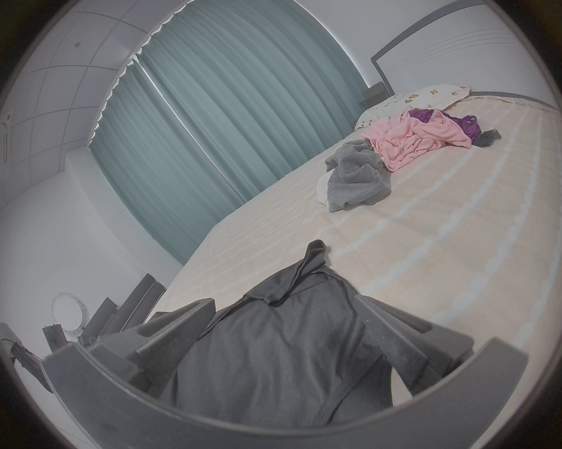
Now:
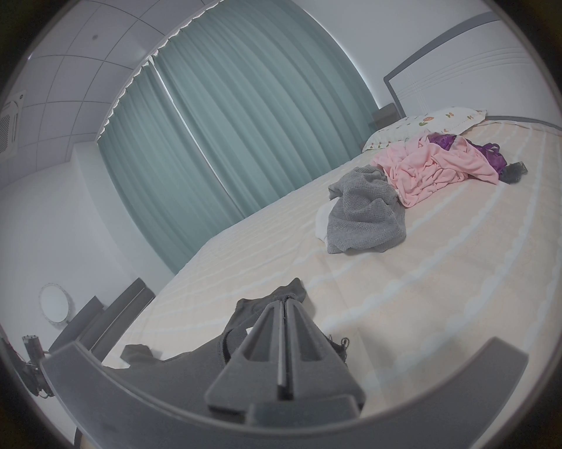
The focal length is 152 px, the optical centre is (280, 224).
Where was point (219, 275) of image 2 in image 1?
[234, 249]
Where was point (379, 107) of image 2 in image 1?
[369, 86]
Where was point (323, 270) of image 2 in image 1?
[327, 223]
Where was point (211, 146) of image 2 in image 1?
[207, 136]
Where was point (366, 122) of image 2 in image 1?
[356, 102]
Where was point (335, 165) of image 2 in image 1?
[328, 145]
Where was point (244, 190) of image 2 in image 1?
[243, 176]
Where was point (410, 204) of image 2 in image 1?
[394, 168]
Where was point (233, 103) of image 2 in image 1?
[224, 92]
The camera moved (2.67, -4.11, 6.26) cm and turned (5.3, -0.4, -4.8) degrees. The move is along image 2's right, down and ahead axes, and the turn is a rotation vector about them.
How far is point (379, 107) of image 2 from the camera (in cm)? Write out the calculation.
Same point in image 1: (369, 86)
Lens distortion: too large to triangulate
Estimated depth ~ 102.5 cm
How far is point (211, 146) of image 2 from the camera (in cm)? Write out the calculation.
Same point in image 1: (207, 136)
Lens distortion: too large to triangulate
Estimated depth ~ 129.9 cm
